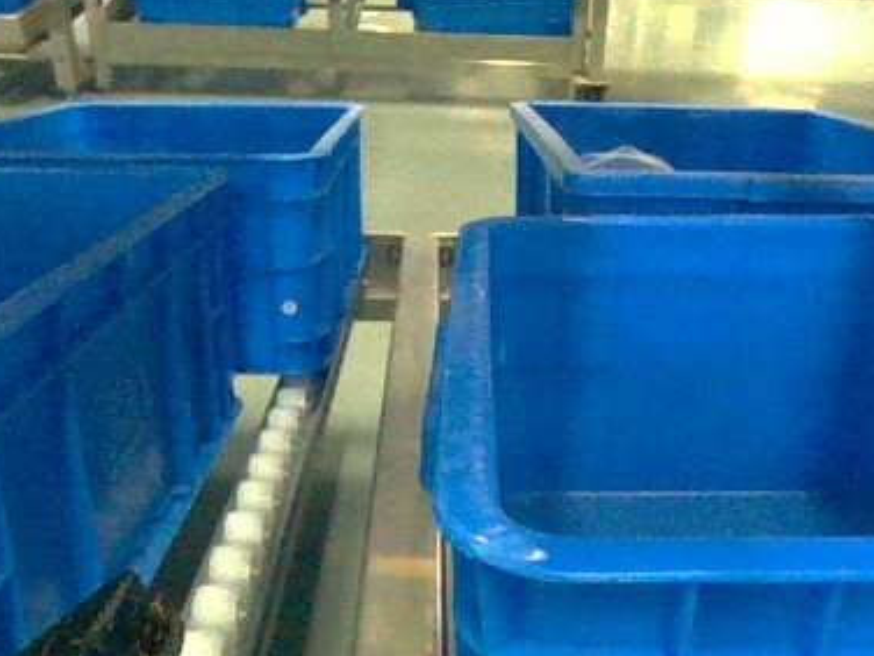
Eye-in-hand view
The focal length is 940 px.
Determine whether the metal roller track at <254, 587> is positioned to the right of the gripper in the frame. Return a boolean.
false
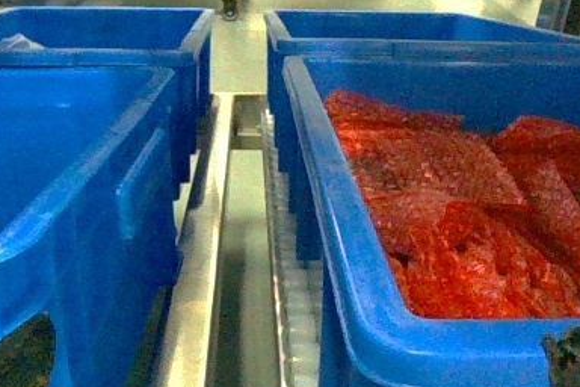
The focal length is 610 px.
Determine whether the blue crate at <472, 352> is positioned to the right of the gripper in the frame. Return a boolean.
true
